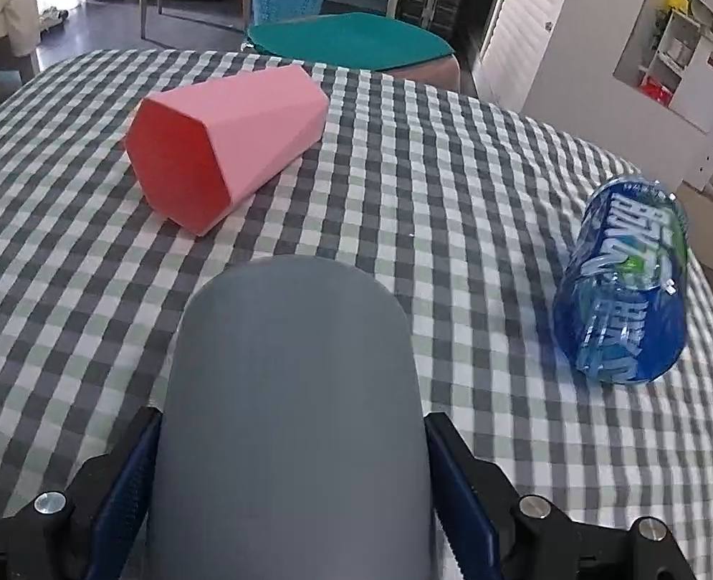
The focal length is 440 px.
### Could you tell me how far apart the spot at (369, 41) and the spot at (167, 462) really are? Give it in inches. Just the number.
23.7

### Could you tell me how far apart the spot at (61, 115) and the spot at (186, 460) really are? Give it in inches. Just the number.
11.1

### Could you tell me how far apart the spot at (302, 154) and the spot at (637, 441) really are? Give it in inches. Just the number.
9.6

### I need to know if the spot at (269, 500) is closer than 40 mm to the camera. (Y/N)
N

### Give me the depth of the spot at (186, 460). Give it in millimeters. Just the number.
82

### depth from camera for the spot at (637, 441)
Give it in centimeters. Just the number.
18.0

